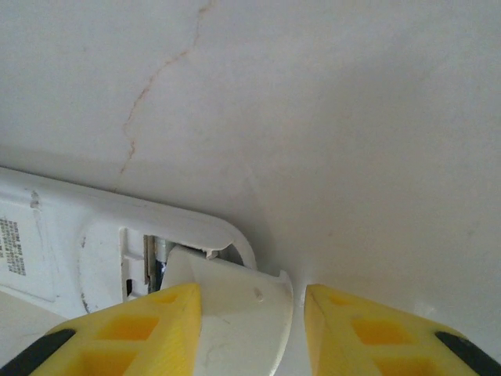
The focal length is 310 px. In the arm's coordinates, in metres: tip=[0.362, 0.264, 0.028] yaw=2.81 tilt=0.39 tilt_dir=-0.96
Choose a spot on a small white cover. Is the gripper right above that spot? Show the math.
Small white cover: pixel (236, 312)
Going straight down, the gripper lands at: (253, 298)
Gap right in the picture ~ -0.004 m
Gap up in the picture ~ -0.004 m
Picture right, in the arm's axes = (cos(yaw), sin(yaw)) = (cos(2.81), sin(2.81)) = (-0.946, 0.326)
Picture up, in the arm's axes = (-sin(yaw), cos(yaw)) = (-0.326, -0.946)
Move = gap right * picture right + gap up * picture up = -0.004 * (-0.946, 0.326) + (-0.004) * (-0.326, -0.946) = (0.005, 0.002) m
New position = tip + move = (0.362, 0.264) + (0.005, 0.002) = (0.367, 0.266) m
Length of the move = sqrt(0.005**2 + 0.002**2) = 0.005 m
Lined up (within 0.02 m)? 0.005 < 0.02, so yes
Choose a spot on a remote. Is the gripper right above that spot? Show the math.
Remote: pixel (77, 228)
Going straight down, the gripper lands at: (253, 298)
Gap right in the picture ~ -0.062 m
Gap up in the picture ~ 0.016 m
Picture right, in the arm's axes = (cos(yaw), sin(yaw)) = (cos(2.81), sin(2.81)) = (-0.946, 0.326)
Picture up, in the arm's axes = (-sin(yaw), cos(yaw)) = (-0.326, -0.946)
Move = gap right * picture right + gap up * picture up = -0.062 * (-0.946, 0.326) + 0.016 * (-0.326, -0.946) = (0.053, -0.035) m
New position = tip + move = (0.362, 0.264) + (0.053, -0.035) = (0.415, 0.229) m
Length of the move = sqrt(0.053**2 + (-0.035)**2) = 0.064 m
Lined up (within 0.02 m)? 0.064 >= 0.02, so no
